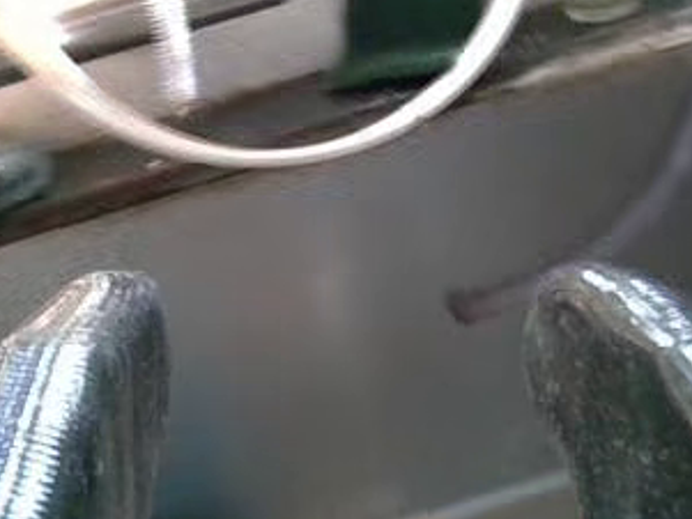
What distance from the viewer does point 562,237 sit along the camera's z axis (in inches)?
16.80

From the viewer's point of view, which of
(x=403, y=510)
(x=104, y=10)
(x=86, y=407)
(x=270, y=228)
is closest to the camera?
(x=86, y=407)

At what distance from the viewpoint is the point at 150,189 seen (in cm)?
37.5

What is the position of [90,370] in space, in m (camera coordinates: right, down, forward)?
(-0.020, 0.009, 0.071)

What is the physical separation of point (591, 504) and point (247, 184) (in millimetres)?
307

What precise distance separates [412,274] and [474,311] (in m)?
0.037

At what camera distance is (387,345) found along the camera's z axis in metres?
0.432

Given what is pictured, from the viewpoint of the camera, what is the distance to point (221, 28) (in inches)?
15.76

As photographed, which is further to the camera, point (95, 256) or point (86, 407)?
point (95, 256)

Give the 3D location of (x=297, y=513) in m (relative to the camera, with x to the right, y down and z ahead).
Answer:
(-0.025, 0.127, 0.460)

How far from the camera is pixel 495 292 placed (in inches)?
17.02

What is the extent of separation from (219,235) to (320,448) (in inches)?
4.88

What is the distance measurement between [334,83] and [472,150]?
69 millimetres

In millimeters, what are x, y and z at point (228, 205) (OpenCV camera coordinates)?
(-50, -23, 388)

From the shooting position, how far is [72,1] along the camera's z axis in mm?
352

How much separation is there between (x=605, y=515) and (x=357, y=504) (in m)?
0.393

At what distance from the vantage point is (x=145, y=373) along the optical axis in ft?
0.292

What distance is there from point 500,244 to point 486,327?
0.139 feet

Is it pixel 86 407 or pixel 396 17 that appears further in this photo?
pixel 396 17

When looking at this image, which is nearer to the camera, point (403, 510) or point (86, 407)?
point (86, 407)

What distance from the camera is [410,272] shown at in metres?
0.419

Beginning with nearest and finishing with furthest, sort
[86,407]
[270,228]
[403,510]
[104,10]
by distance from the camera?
[86,407] → [104,10] → [270,228] → [403,510]

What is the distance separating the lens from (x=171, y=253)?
0.392 metres
